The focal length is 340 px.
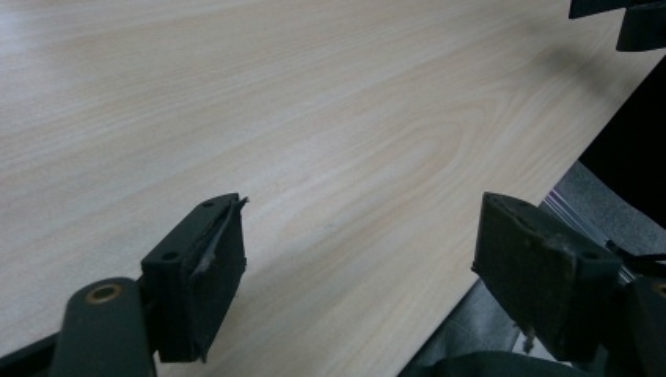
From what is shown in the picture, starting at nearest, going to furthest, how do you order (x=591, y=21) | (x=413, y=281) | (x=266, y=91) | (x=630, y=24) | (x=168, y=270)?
(x=168, y=270) < (x=413, y=281) < (x=266, y=91) < (x=630, y=24) < (x=591, y=21)

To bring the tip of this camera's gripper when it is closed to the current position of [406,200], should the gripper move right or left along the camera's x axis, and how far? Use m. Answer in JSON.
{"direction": "right", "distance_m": 0.025}

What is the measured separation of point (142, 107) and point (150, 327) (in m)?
0.110

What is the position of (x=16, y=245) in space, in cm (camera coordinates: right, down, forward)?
(-9.9, 1.8, 10.5)

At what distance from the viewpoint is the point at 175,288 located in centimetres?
6.3

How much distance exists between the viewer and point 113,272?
0.110m

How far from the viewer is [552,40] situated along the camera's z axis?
1.008 feet

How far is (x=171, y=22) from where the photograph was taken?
6.72 inches

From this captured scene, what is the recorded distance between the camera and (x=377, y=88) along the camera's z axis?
196 millimetres

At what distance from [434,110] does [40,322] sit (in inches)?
7.81

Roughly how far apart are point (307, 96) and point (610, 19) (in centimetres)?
41.6

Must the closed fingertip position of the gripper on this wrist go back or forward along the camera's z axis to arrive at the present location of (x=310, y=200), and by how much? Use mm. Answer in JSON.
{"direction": "forward", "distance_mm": 33}

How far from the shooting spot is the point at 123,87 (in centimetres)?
14.4

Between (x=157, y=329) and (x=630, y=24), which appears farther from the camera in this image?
(x=630, y=24)

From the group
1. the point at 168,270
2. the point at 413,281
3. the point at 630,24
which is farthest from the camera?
the point at 630,24

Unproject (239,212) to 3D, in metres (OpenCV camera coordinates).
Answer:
(-0.025, 0.006, 0.092)

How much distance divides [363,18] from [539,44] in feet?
0.570

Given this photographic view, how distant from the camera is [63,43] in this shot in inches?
5.71

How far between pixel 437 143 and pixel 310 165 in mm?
78

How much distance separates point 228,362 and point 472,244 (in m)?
0.117

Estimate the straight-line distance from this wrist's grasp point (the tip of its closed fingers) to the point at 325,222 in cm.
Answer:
3.3

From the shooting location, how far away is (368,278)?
0.450 ft

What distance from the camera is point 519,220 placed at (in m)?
0.080

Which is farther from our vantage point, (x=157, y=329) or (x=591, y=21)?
(x=591, y=21)

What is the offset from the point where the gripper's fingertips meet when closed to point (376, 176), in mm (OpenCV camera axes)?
(11, -13, 51)

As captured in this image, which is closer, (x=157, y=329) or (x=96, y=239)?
(x=157, y=329)

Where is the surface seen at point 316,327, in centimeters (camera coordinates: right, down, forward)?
(-0.6, 5.0, 12.2)
